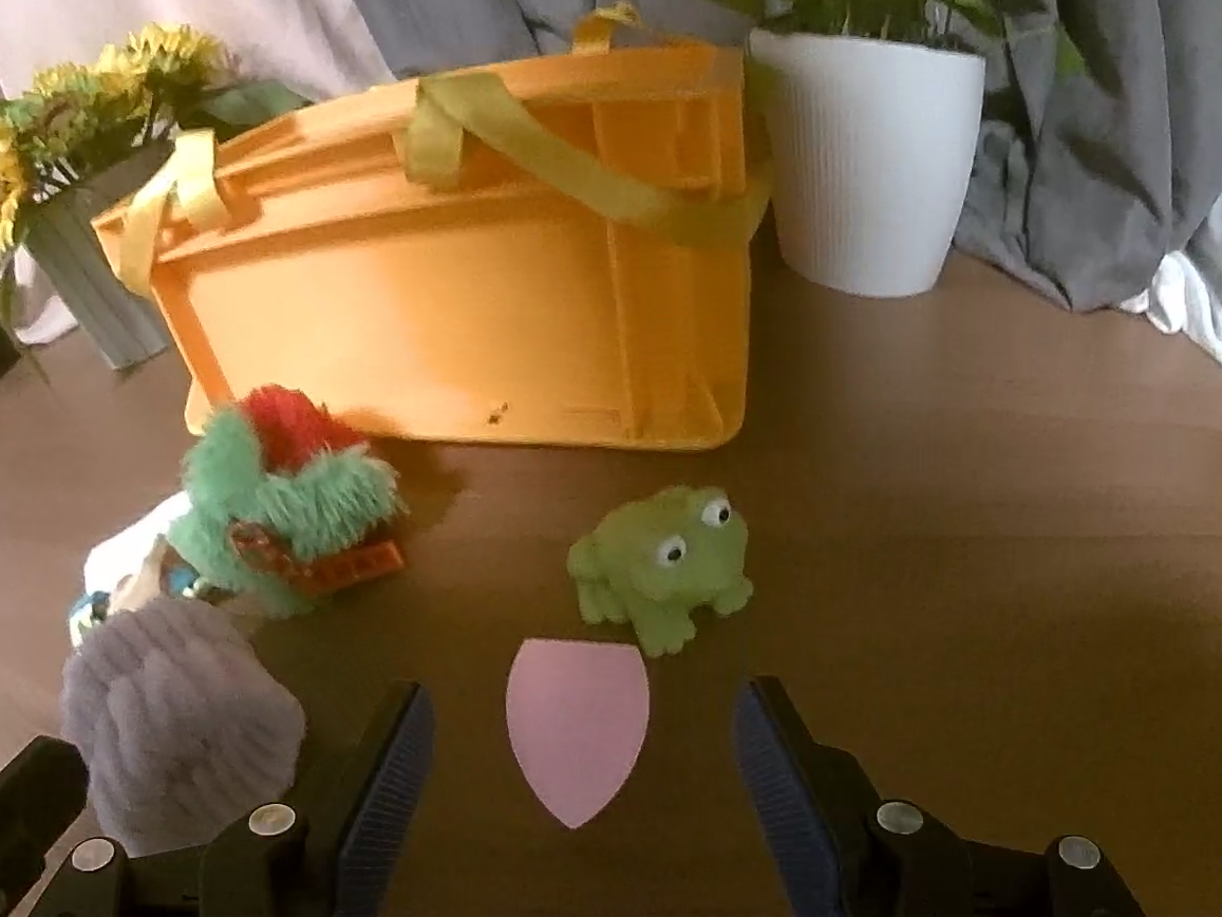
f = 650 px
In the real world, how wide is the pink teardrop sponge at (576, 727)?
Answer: 3.5 cm.
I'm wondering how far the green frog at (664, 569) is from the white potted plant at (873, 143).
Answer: 25.8 cm.
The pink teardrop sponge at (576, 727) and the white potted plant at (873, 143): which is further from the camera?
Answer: The white potted plant.
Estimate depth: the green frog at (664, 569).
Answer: 17.2 cm.
